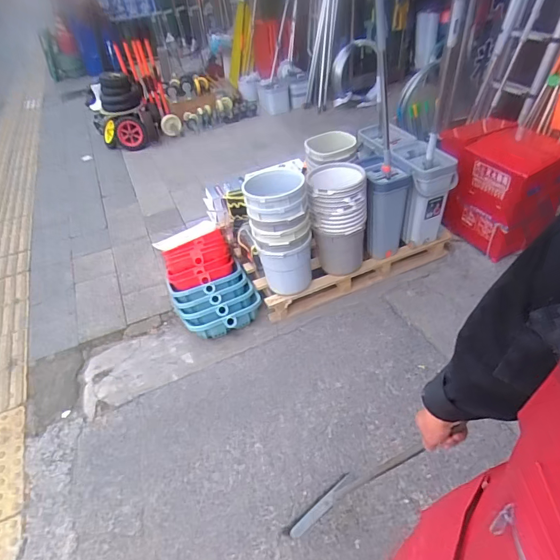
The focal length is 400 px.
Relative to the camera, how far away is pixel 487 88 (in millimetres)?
2368

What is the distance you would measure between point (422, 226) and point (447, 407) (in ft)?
4.489

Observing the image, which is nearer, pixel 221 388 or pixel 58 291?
pixel 221 388

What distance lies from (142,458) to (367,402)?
0.832 metres

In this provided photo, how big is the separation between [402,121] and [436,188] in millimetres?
1140

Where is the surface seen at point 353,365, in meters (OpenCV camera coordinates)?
(0.294, 0.342, 1.607)

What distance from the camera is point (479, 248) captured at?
1956 mm

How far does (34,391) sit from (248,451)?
0.952m

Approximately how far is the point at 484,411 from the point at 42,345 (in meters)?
1.856

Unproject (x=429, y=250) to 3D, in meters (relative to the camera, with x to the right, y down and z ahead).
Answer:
(0.720, -0.142, 1.938)

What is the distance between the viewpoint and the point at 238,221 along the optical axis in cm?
202.9

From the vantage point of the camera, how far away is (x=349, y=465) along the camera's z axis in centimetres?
132.8

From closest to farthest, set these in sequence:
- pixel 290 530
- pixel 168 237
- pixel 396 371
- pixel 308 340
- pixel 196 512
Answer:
pixel 290 530 → pixel 196 512 → pixel 396 371 → pixel 308 340 → pixel 168 237

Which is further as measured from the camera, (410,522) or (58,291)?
(58,291)

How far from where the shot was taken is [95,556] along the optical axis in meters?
1.223

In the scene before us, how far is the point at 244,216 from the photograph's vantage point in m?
1.971

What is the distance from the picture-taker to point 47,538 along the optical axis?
129.6cm

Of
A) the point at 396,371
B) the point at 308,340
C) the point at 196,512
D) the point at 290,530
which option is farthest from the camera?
the point at 308,340

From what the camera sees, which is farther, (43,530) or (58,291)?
(58,291)

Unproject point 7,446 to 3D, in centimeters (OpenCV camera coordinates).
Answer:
(-102.8, 62.7, 153.1)

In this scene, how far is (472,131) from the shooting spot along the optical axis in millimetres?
2024

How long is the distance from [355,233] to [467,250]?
2.190 ft

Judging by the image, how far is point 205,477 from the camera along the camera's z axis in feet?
4.460
